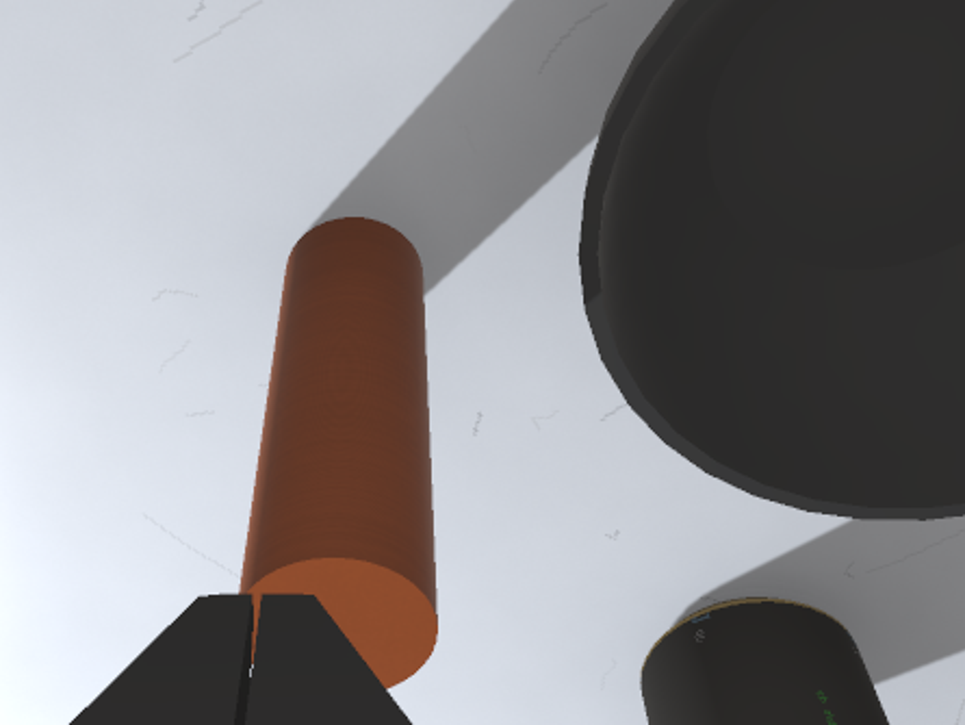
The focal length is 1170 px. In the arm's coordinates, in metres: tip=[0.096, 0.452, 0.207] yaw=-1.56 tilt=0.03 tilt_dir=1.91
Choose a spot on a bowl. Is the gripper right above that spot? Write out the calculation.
Bowl: pixel (855, 192)
Going straight down, the gripper lands at: (315, 141)
Offset right in the picture ≈ 0.103 m
Offset up in the picture ≈ -0.007 m
Picture right, in the arm's axes = (cos(yaw), sin(yaw)) = (cos(-1.56), sin(-1.56)) = (0.011, -1.000)
Picture up, in the arm's axes = (-sin(yaw), cos(yaw)) = (1.000, 0.011)
Move = offset right * picture right + offset up * picture up = 0.103 * (0.011, -1.000) + (-0.007) * (1.000, 0.011) = (-0.006, -0.103) m
Goal = tip + move = (0.096, 0.452) + (-0.006, -0.103) = (0.090, 0.349) m
Distance to move = sqrt((-0.006)^2 + (-0.103)^2) = 0.103 m
Lined up (within 0.02 m)? 0.103 >= 0.02, so no
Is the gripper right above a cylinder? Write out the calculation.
Cylinder: pixel (350, 448)
Going straight down, the gripper lands at: (315, 141)
Offset right in the picture ≈ 0.009 m
Offset up in the picture ≈ -0.017 m
Picture right, in the arm's axes = (cos(yaw), sin(yaw)) = (cos(-1.56), sin(-1.56)) = (0.011, -1.000)
Picture up, in the arm's axes = (-sin(yaw), cos(yaw)) = (1.000, 0.011)
Move = offset right * picture right + offset up * picture up = 0.009 * (0.011, -1.000) + (-0.017) * (1.000, 0.011) = (-0.017, -0.009) m
Goal = tip + move = (0.096, 0.452) + (-0.017, -0.009) = (0.079, 0.443) m
Distance to move = sqrt((-0.017)^2 + (-0.009)^2) = 0.019 m
Lined up (within 0.02 m)? 0.019 < 0.02, so yes
